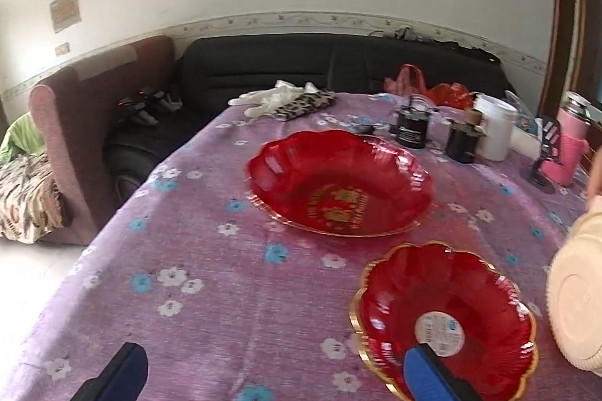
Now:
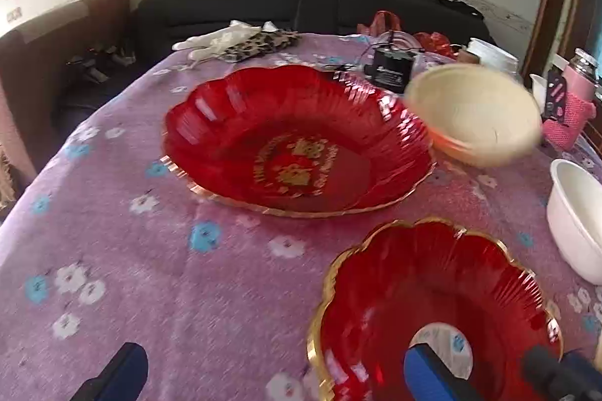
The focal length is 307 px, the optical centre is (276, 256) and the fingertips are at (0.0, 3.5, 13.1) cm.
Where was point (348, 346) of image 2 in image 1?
[376, 319]
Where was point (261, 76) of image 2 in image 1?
[312, 139]
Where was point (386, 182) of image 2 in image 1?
[402, 218]
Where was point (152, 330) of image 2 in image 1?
[242, 310]
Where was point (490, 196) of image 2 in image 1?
[484, 228]
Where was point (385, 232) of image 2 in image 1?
[401, 250]
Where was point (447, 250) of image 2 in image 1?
[444, 262]
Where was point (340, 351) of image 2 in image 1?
[371, 321]
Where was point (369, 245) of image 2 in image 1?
[390, 258]
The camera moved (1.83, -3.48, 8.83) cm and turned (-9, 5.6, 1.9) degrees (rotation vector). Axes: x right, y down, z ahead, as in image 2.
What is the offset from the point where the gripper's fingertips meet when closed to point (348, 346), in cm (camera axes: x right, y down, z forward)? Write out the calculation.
Match in image 1: (376, 319)
Lens distortion: small
Without the rotation = (376, 319) rotated by (9, -5.6, -1.9) degrees = (343, 266)
Shift in y = 266 - 346 = -80 px
Pixels from centre = 266 - 256 = 10 px
Depth = (focal length × move down - pixels from centre × move ahead) / shift = (307 × (-3.48) - 10 × 8.83) / (-80) = (-1068.36 - 88.3) / (-80) = -1156.66 / (-80) = 14.5 cm
Right of the camera ≈ 3.6 cm
Down from the camera ≈ 4.5 cm
Offset = (right, down, depth) - fingertips = (3.6, 4.5, 14.5) - (0.0, 3.5, 13.1) = (3.6, 1.0, 1.4) cm
If I closed now, would that point be between the fingertips? maybe
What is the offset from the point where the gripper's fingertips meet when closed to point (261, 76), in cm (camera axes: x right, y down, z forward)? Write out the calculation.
Match in image 1: (312, 139)
Lens distortion: too large to triangulate
Depth ≈ 26.0 cm
Right of the camera ≈ -1.4 cm
Down from the camera ≈ -17.4 cm
Offset = (right, down, depth) - fingertips = (-1.4, -17.4, 26.0) - (0.0, 3.5, 13.1) = (-1.4, -20.9, 12.9) cm
If I closed now, would that point be between the fingertips? no
